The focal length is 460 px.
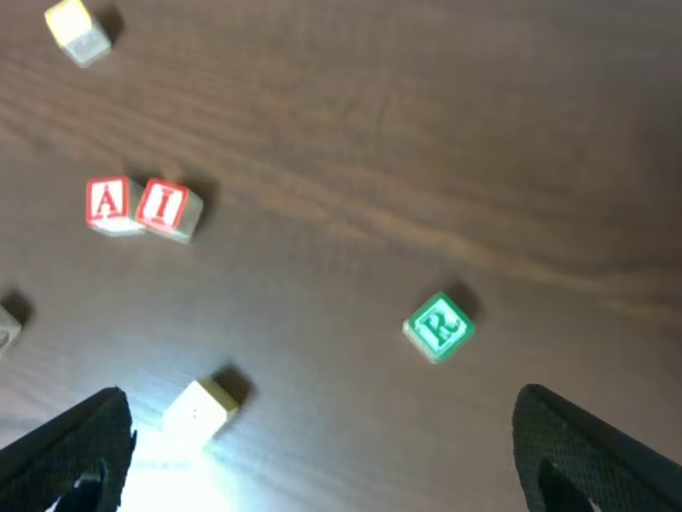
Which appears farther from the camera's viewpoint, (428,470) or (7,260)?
(7,260)

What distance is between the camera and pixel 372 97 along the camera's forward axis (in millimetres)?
340

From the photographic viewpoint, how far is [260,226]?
326 millimetres

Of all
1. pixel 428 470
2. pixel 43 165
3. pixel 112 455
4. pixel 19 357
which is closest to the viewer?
pixel 112 455

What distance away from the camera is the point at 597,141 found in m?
0.325

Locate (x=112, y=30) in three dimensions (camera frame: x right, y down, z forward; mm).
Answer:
(-186, -184, 363)

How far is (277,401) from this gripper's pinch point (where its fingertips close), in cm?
22.1

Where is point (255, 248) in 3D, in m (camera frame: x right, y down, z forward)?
(-0.061, -0.006, 0.324)

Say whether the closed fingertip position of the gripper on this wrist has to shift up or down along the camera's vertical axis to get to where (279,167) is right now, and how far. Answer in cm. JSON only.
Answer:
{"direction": "up", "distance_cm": 9.9}

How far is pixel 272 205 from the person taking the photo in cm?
32.9

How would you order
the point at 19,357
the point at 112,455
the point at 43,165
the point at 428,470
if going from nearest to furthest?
1. the point at 112,455
2. the point at 428,470
3. the point at 19,357
4. the point at 43,165

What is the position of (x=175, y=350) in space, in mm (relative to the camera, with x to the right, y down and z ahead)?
(-115, 66, 314)

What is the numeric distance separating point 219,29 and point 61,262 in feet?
0.711

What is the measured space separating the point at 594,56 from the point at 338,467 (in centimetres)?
33.5

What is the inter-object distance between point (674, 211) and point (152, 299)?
0.359 m

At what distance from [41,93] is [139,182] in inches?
4.71

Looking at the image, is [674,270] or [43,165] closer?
[674,270]

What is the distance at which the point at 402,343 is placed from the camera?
30.7cm

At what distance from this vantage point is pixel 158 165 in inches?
13.34

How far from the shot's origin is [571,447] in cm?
7.5

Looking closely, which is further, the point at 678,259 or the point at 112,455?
the point at 678,259

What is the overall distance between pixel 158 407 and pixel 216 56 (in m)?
0.265

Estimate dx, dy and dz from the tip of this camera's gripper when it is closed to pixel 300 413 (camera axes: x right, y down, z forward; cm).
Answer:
(-2.1, 6.9, 20.7)

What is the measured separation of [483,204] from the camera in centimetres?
32.1

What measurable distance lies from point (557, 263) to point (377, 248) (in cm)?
11.9

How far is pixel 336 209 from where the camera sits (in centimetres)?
32.6

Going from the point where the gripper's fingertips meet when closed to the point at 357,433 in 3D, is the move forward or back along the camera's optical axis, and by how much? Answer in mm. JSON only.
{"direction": "forward", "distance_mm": 203}
